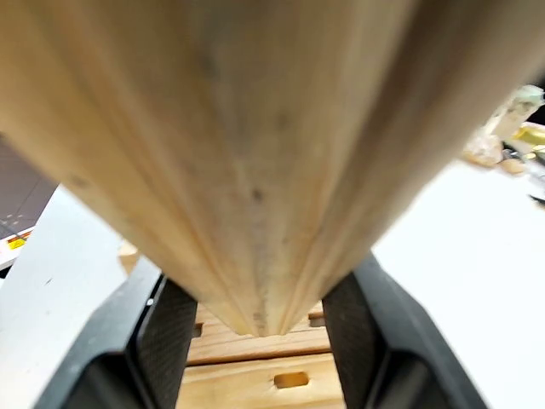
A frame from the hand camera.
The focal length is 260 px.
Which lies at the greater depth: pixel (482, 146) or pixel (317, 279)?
Pixel (482, 146)
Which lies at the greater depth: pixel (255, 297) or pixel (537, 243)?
Pixel (537, 243)
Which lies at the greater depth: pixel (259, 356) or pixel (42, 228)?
Pixel (42, 228)
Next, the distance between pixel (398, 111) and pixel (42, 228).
Approx. 372 mm
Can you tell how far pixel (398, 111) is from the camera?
Approx. 38 mm
